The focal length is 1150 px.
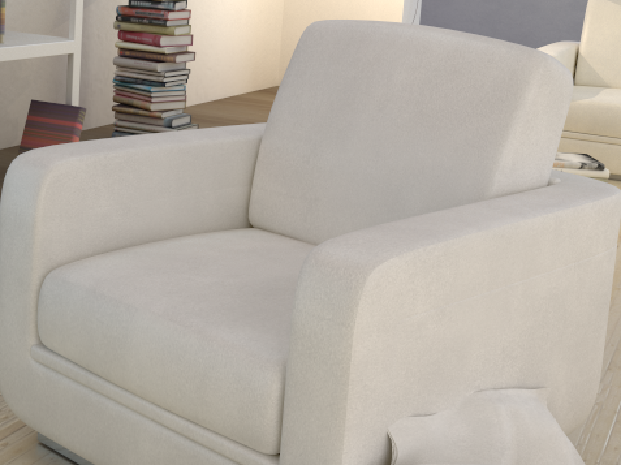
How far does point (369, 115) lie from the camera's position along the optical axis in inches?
94.0

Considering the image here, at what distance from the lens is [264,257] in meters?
2.31

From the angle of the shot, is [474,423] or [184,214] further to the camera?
[184,214]

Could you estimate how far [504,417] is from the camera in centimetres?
197

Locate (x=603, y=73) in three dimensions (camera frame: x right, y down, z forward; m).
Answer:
(1.51, -0.82, 5.91)

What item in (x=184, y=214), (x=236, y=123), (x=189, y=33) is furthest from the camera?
(x=236, y=123)

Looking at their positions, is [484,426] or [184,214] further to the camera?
[184,214]

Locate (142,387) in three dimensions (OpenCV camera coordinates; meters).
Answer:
(-0.29, 0.27, 2.02)

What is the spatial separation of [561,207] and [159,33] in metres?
2.64

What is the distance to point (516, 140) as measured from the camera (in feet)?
7.23

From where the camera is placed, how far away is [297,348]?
178cm

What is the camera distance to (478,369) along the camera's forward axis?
6.52ft

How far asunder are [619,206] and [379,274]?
2.58ft

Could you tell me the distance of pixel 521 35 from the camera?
31.9 ft

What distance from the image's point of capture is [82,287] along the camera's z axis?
7.01 feet

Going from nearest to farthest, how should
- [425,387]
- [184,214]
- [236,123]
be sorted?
[425,387]
[184,214]
[236,123]

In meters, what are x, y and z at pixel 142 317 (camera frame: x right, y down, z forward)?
(-0.29, 0.15, 2.01)

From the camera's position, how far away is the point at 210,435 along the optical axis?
194 cm

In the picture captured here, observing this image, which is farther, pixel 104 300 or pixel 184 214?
pixel 184 214

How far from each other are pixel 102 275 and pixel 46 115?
1.77 m

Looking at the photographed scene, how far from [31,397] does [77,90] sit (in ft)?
5.80

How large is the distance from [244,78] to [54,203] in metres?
4.03

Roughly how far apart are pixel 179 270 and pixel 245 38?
4065mm
